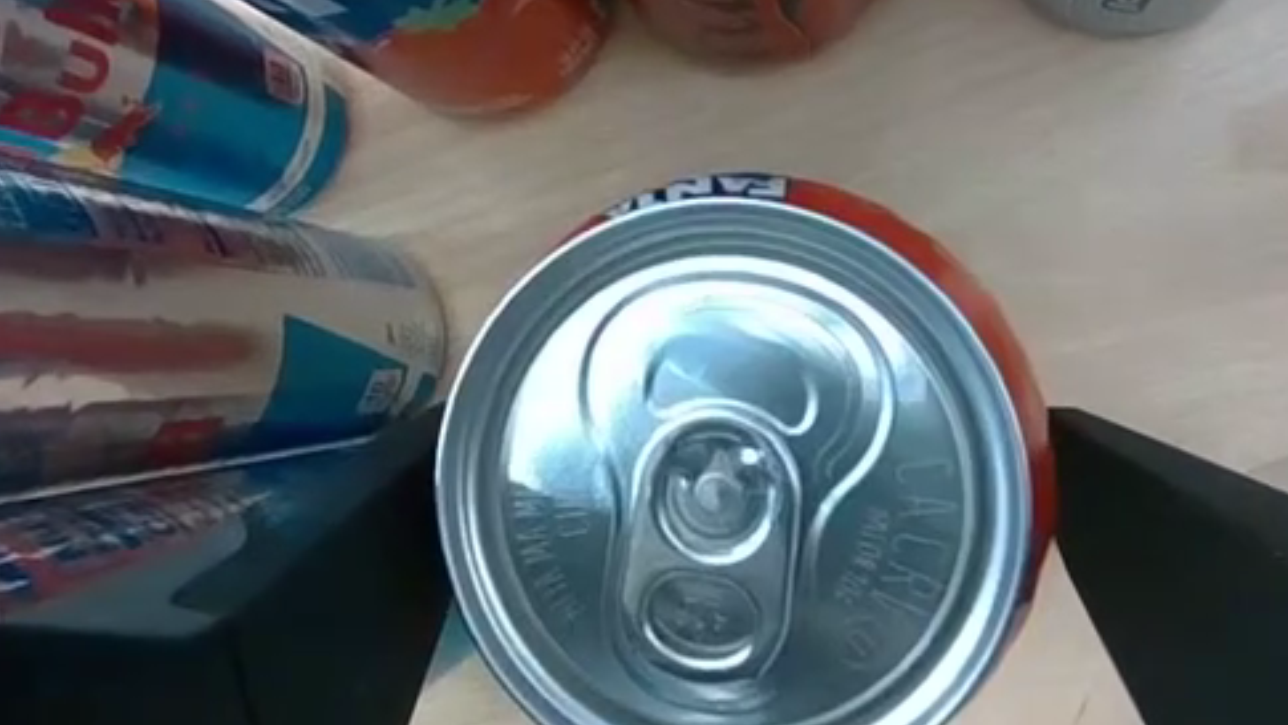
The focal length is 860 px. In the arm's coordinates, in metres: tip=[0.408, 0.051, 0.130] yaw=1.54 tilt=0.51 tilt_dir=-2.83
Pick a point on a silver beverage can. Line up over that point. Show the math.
Silver beverage can: pixel (747, 458)
Spot straight below the gripper: (761, 442)
Offset right in the picture: about 0.002 m
Offset up in the picture: about 0.000 m
Picture right, in the arm's axes = (cos(yaw), sin(yaw)) = (cos(1.54), sin(1.54)) = (0.031, 1.000)
Picture up, in the arm's axes = (-sin(yaw), cos(yaw)) = (-1.000, 0.031)
Move = offset right * picture right + offset up * picture up = 0.002 * (0.031, 1.000) + 0.000 * (-1.000, 0.031) = (0.000, 0.002) m
New position = tip + move = (0.408, 0.051) + (0.000, 0.002) = (0.408, 0.053) m
Distance to move = sqrt(0.000^2 + 0.002^2) = 0.002 m
Lined up to begin with (within 0.02 m)? 0.002 < 0.02, so yes
